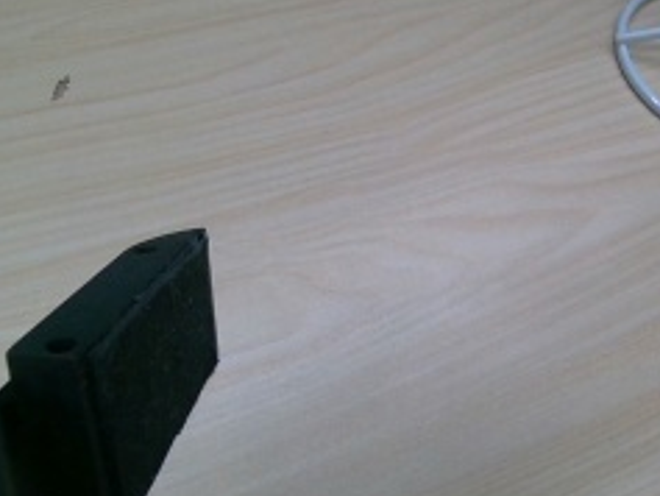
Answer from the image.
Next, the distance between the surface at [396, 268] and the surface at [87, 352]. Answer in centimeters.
16.3 centimeters
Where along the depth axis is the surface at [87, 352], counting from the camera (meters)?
0.072 meters
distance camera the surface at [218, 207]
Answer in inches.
9.7 inches
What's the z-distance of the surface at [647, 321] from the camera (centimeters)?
21.0 centimeters
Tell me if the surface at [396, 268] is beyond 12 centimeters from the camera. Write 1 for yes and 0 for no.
1
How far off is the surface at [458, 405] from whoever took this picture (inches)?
7.7 inches
